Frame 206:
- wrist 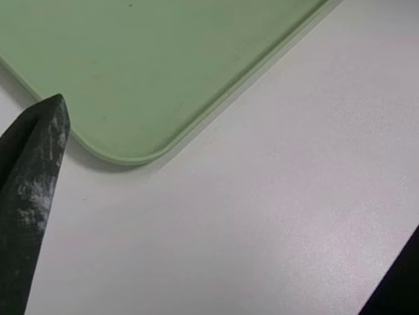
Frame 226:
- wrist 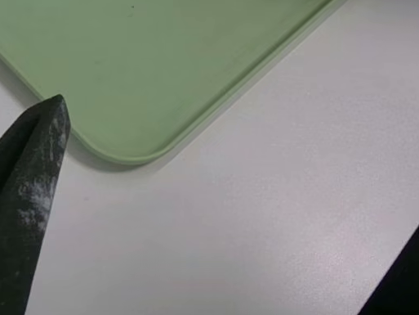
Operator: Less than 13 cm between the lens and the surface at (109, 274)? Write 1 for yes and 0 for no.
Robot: 0
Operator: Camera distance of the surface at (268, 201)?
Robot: I'd estimate 31.4 cm.
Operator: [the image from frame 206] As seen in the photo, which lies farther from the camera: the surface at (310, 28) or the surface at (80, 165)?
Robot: The surface at (310, 28) sits farther back.
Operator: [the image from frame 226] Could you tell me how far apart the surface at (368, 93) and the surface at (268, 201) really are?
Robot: The distance is about 11.4 cm.
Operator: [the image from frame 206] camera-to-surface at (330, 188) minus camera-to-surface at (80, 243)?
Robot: Roughly 4.9 cm farther from the camera.
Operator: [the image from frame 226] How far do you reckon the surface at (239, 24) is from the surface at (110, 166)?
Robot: ~13.3 cm
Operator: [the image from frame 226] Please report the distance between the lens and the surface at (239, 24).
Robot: Roughly 35.2 cm from the viewpoint.
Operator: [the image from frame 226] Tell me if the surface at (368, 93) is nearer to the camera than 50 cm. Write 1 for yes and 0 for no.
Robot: 1
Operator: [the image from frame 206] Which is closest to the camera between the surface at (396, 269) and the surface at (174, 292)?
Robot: It's the surface at (174, 292).
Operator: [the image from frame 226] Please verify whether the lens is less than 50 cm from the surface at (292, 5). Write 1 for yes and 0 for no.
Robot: 1
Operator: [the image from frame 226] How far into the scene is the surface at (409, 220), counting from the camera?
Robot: Its depth is about 33.5 cm.
